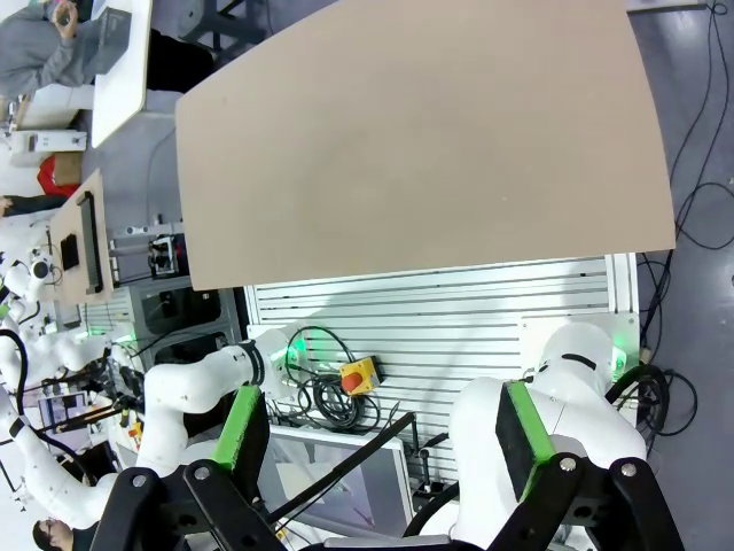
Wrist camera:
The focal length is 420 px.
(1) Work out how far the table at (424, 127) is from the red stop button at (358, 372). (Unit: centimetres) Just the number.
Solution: 56.4
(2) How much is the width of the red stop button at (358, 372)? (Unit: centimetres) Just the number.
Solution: 8.8
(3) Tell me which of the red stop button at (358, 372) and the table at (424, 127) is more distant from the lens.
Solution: red stop button
